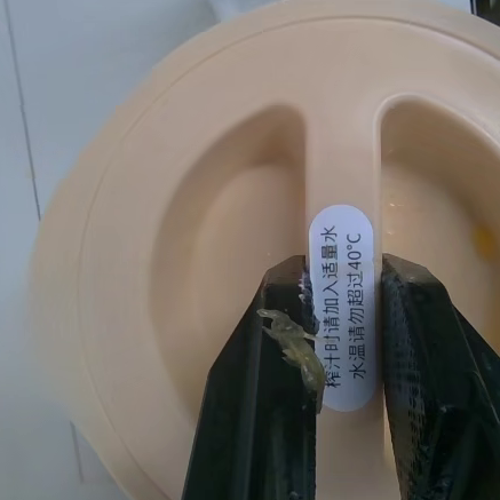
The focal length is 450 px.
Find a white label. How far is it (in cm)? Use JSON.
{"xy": [340, 232], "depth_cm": 9.1}
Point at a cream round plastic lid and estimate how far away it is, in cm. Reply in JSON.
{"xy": [391, 106], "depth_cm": 10.4}
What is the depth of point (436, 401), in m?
0.06
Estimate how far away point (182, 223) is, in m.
0.11
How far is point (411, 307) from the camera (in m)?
0.07
